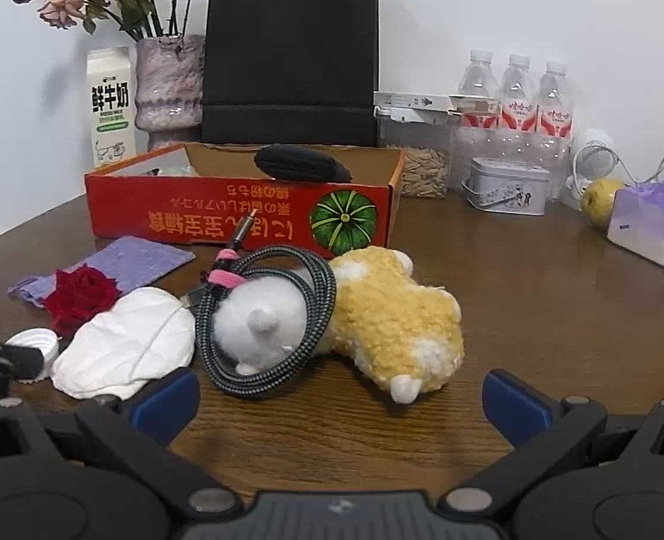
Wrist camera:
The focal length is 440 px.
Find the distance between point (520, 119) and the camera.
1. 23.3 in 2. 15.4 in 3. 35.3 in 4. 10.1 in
1
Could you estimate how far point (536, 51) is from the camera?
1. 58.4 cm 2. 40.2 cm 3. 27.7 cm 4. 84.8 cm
1
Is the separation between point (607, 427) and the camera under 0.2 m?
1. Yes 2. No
1
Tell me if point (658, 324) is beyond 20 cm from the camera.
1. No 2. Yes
2
